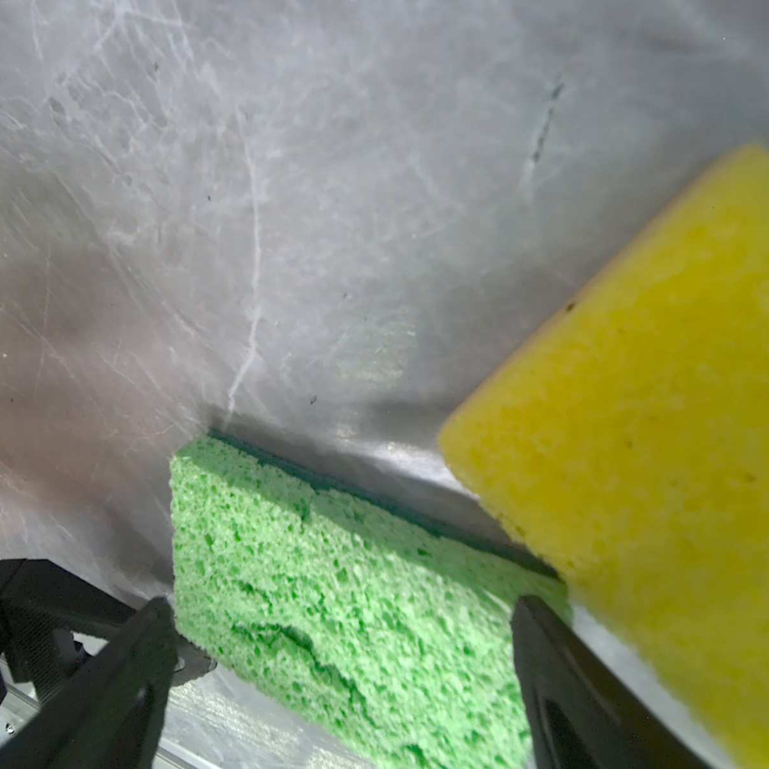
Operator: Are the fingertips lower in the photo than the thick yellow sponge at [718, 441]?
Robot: Yes.
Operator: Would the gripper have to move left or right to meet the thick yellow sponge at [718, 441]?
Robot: Right, I think.
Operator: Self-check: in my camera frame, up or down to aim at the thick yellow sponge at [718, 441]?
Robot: Should be up.
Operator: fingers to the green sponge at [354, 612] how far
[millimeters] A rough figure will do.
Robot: 24 millimeters, roughly.
